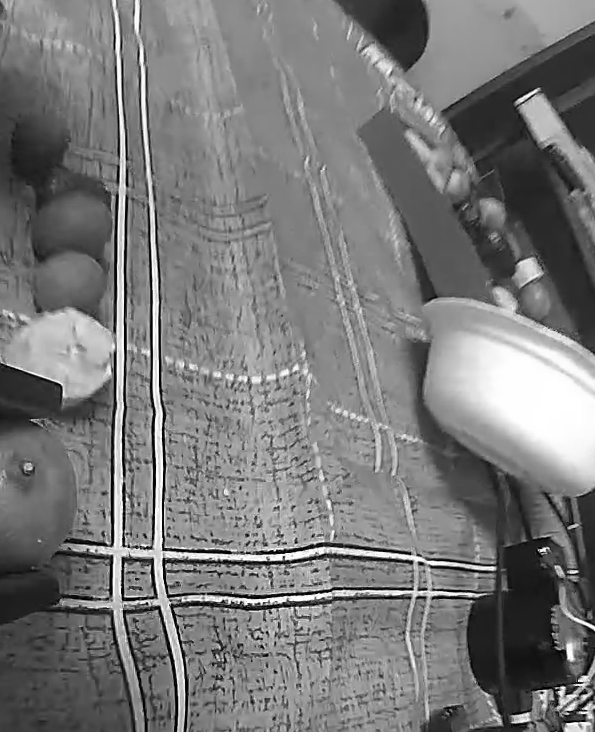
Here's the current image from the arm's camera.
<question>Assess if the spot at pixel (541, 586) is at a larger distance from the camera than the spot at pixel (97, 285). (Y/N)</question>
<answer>Y.</answer>
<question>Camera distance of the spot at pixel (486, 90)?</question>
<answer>It's about 138 cm away.</answer>
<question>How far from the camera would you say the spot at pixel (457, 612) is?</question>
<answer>Roughly 30 cm from the viewpoint.</answer>
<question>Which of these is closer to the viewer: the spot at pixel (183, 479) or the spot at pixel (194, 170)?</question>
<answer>It looks like the spot at pixel (183, 479) is nearer.</answer>
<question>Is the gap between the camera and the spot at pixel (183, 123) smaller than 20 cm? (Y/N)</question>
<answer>N.</answer>
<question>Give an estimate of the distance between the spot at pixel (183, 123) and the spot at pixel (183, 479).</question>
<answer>Around 19 cm, point to point.</answer>
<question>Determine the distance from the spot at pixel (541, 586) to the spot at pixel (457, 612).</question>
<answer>Estimated: 5 cm.</answer>
